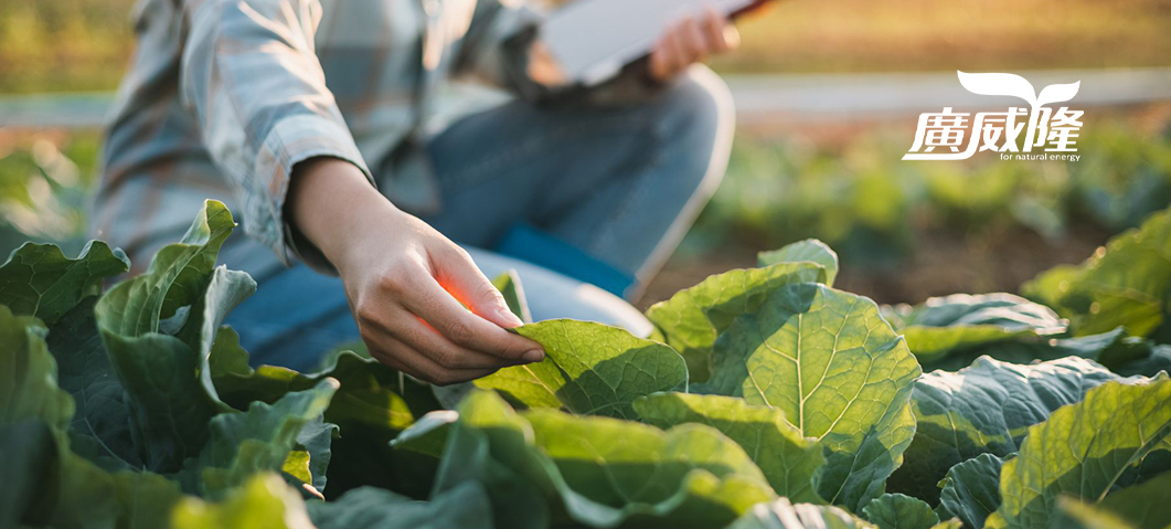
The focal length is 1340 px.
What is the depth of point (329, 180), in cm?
108.7
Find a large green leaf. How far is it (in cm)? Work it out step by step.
Pixel: (170, 339)
Opposite edges: (151, 468), (205, 203)
Size in the image = √((205 - 151)² + (468 - 203)²) = 270 px
True size ≈ 19.0 cm
Distance from the camera = focal length · true size / size in the image = 1340 · 19.0 / 270 = 94.3 cm
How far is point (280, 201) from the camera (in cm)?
110.7
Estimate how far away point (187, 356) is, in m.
0.935
